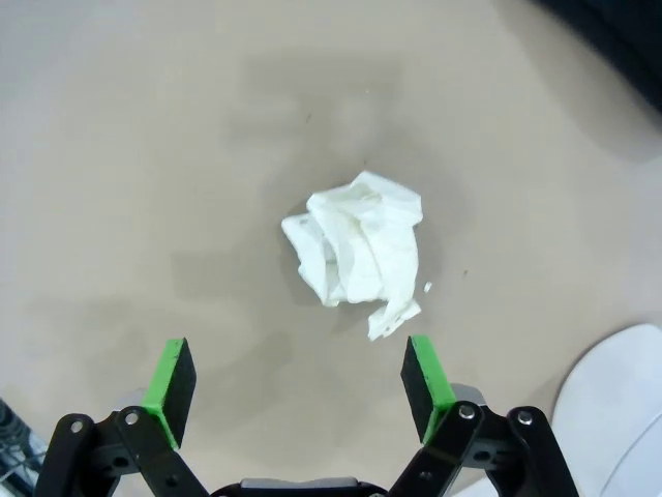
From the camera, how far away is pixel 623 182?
198 millimetres

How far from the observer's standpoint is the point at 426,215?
0.201 m

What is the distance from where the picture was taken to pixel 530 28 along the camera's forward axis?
0.165 metres

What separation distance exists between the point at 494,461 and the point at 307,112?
0.170 metres

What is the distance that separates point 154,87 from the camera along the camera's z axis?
171mm

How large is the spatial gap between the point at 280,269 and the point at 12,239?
0.194 metres

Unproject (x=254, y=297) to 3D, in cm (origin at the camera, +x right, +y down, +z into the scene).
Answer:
(-4.4, 2.3, 21.3)

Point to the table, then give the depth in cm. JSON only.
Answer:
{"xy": [124, 124], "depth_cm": 17.6}

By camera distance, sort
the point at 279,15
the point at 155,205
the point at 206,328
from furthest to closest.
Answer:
the point at 206,328, the point at 155,205, the point at 279,15

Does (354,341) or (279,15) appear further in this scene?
(354,341)

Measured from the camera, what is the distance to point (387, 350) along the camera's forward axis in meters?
0.229

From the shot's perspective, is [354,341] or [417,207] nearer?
[417,207]

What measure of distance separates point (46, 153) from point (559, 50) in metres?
0.315

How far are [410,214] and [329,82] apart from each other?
7.8 centimetres

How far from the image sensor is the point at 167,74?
0.169 metres

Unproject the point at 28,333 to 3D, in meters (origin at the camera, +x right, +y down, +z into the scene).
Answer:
(-0.232, 0.058, 0.217)

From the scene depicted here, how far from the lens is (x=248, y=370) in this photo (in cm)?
23.0

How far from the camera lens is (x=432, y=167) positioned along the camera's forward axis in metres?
0.192

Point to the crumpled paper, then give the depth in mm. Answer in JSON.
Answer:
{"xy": [358, 254], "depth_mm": 185}
